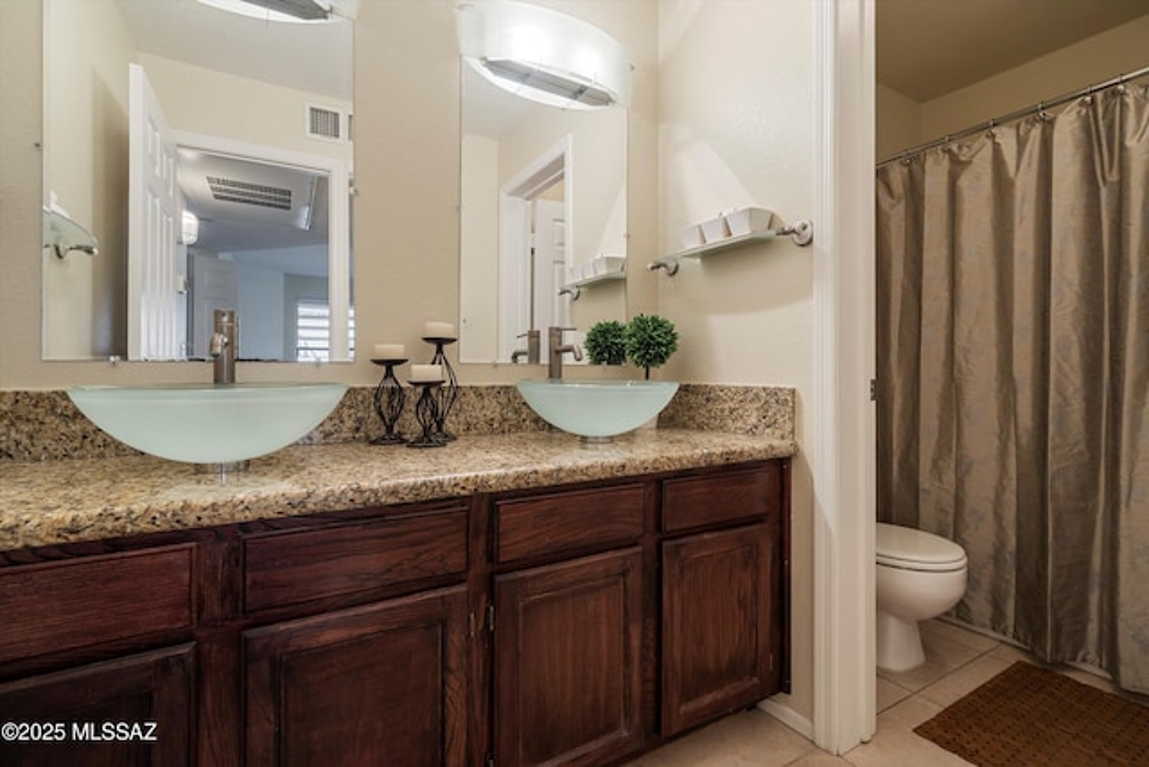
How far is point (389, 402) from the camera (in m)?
1.387
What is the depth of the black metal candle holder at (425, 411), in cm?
137.3
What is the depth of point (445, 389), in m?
1.473
